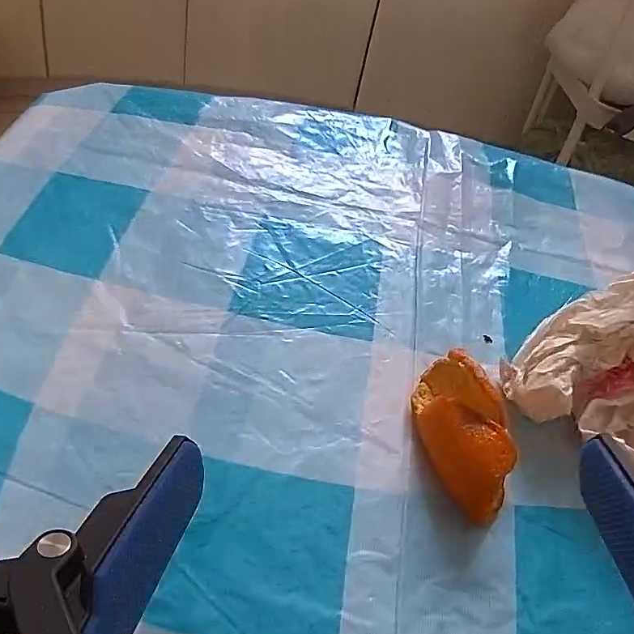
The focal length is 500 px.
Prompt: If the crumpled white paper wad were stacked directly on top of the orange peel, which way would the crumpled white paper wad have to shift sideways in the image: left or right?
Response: Left

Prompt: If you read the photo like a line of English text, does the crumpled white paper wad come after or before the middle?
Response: After

